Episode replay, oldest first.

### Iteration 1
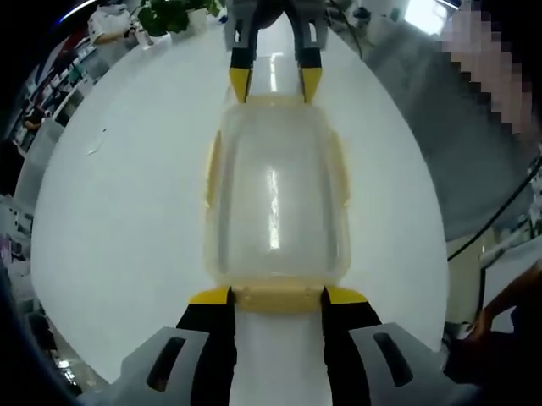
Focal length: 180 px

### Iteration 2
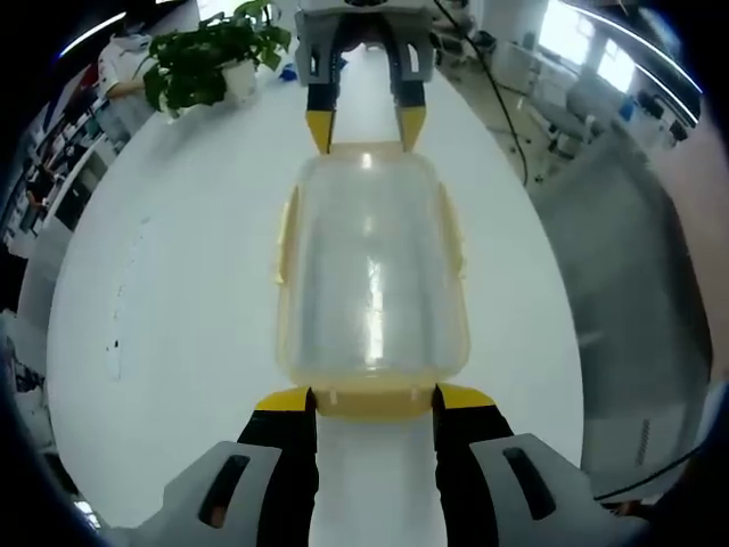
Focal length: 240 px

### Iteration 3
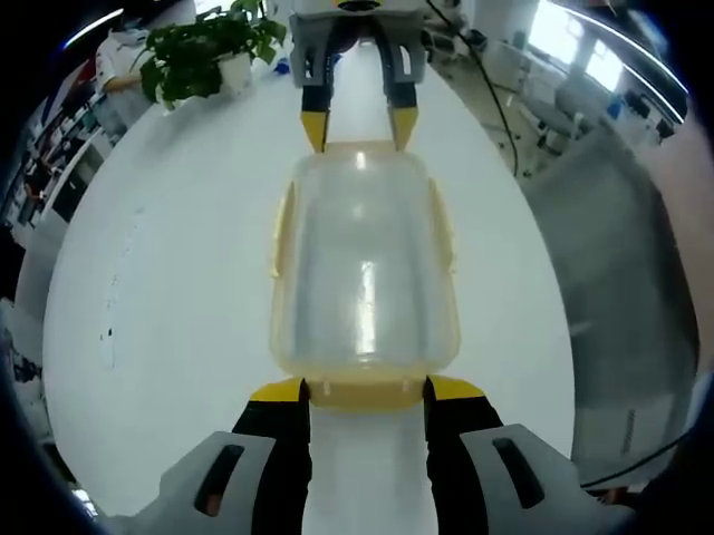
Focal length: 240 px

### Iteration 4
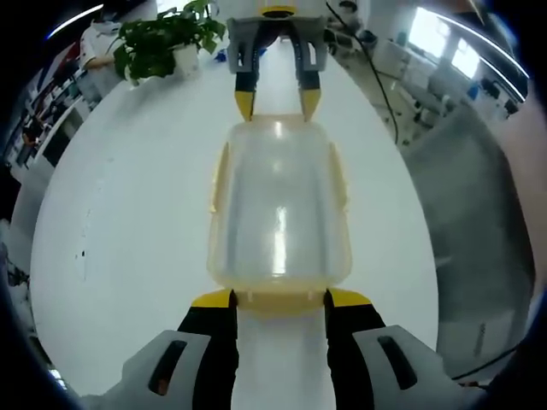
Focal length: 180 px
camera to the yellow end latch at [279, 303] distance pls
Close to 10.7 cm.
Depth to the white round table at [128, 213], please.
Maybe 20.9 cm.
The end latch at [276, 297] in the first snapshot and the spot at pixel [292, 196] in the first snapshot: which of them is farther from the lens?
The spot at pixel [292, 196] in the first snapshot, it's more distant.
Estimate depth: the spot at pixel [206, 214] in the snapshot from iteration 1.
It's roughly 14.9 cm from the lens.
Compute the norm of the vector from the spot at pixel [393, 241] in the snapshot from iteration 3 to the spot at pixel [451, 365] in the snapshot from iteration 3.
It's about 11.9 cm.
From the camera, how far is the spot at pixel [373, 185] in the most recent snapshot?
24.0 cm or so.
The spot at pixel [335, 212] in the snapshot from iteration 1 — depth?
That's 15.3 cm.
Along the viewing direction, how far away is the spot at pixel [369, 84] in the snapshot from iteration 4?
Roughly 183.9 cm from the viewpoint.
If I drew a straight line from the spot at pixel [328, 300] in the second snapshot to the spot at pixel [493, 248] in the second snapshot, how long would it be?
They're about 18.1 cm apart.
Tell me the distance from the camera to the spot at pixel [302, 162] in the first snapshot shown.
It's 16.9 cm away.
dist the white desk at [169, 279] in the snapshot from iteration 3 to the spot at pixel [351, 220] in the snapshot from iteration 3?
approx 22.4 cm
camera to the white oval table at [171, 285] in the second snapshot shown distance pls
The depth is 21.7 cm.
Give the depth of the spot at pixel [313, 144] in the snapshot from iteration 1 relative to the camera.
17.8 cm or so.
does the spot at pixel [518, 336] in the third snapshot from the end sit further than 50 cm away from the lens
Nope
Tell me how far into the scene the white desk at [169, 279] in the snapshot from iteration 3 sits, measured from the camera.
Close to 20.7 cm.
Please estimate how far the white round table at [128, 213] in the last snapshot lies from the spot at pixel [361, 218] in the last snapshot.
My estimate is 33.8 cm.
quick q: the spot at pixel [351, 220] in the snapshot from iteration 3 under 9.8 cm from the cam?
Nope
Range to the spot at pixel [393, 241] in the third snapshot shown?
Around 20.3 cm.
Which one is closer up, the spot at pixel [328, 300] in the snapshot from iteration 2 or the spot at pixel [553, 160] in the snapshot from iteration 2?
The spot at pixel [328, 300] in the snapshot from iteration 2 is nearer.
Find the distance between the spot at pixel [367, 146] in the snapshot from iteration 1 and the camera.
Roughly 19.7 cm from the viewpoint.
